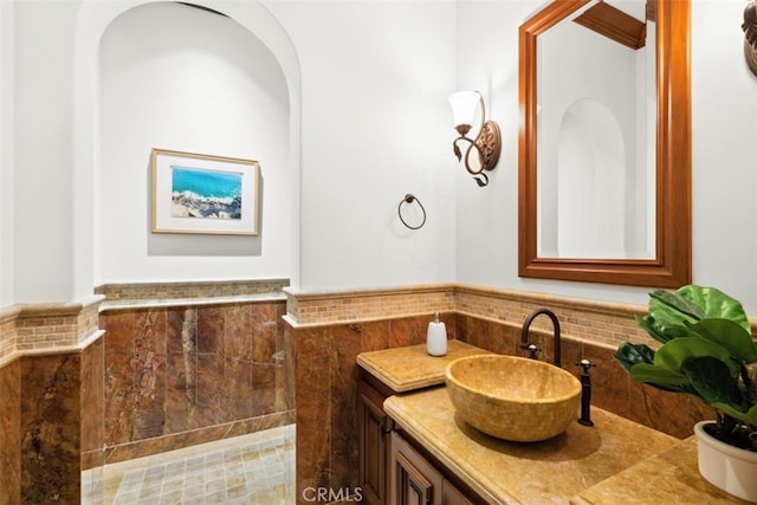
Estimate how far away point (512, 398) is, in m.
0.95
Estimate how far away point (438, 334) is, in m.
1.57
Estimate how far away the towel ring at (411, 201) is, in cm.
175.7
